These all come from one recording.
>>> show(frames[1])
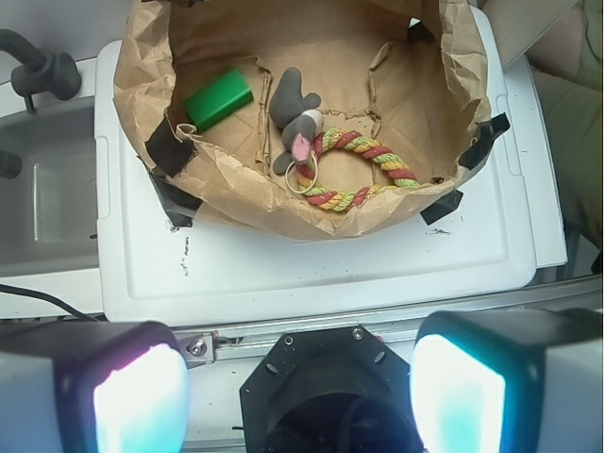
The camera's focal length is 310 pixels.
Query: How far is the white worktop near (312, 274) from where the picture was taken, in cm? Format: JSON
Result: {"answer_cm": 28.6}
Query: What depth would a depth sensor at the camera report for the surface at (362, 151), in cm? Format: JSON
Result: {"answer_cm": 28.3}
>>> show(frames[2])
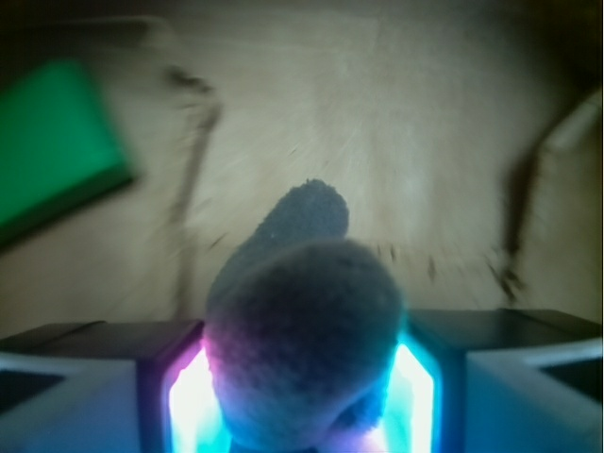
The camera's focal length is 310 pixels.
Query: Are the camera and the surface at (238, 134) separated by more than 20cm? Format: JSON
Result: {"answer": false}
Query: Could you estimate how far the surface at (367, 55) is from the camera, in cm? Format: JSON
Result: {"answer_cm": 9.6}
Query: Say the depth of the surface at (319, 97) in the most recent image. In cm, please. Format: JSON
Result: {"answer_cm": 9.5}
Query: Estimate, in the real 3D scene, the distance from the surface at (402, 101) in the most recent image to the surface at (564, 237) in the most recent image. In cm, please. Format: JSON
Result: {"answer_cm": 7.4}
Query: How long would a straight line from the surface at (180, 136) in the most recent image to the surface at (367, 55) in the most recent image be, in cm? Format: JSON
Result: {"answer_cm": 6.3}
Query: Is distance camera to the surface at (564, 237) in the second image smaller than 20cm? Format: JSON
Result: {"answer": true}
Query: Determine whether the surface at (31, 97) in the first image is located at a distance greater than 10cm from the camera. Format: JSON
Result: {"answer": true}
